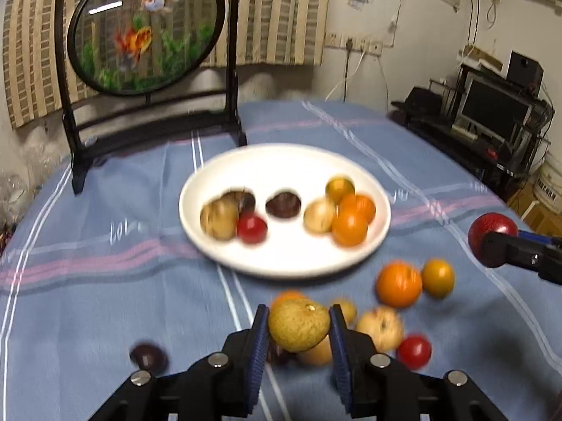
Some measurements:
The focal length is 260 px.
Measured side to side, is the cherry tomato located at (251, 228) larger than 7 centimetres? no
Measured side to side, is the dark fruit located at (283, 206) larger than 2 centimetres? yes
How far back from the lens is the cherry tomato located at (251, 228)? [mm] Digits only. 257
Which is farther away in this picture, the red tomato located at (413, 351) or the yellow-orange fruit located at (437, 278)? yellow-orange fruit
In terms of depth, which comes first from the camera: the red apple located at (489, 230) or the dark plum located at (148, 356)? red apple
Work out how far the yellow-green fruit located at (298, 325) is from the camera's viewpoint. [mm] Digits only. 103
